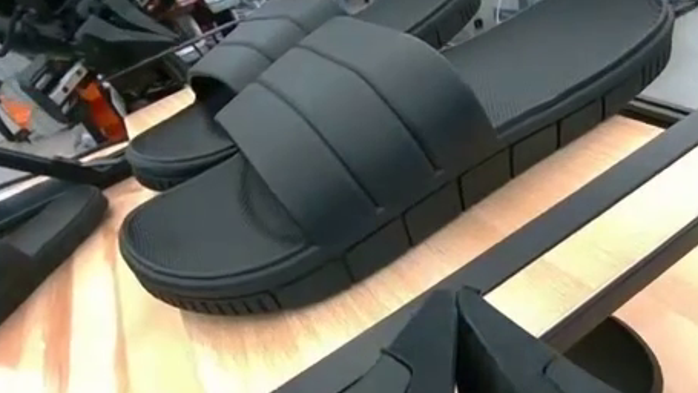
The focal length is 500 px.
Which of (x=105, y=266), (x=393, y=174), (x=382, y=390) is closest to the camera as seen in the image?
(x=382, y=390)

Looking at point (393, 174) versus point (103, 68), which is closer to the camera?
point (393, 174)

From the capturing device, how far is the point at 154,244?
0.650ft

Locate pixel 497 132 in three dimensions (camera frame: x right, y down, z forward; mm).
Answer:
(56, -24, 183)

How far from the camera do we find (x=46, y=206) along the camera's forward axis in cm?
67.2

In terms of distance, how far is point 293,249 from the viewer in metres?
0.171

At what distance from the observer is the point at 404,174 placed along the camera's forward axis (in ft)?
0.551

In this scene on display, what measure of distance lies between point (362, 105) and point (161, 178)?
4.75 inches

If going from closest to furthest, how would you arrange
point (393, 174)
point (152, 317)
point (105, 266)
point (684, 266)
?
point (393, 174)
point (684, 266)
point (152, 317)
point (105, 266)

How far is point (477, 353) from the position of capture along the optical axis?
0.078m

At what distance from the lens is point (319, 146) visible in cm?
16.6

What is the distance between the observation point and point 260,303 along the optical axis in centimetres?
17.6

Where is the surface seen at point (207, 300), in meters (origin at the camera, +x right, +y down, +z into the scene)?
(-0.049, 0.037, 0.178)

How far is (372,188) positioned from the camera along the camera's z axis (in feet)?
0.545

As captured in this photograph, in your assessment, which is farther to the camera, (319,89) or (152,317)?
(152,317)

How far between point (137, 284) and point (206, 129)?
0.924 feet

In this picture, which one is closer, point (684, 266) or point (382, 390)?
point (382, 390)

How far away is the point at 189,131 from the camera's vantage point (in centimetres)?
26.9

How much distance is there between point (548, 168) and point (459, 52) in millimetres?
75

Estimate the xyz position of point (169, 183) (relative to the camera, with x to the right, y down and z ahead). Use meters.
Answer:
(-0.083, -0.006, 0.243)

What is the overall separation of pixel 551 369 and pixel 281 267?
11.7 centimetres

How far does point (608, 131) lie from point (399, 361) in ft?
0.580

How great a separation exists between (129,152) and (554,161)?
204 millimetres
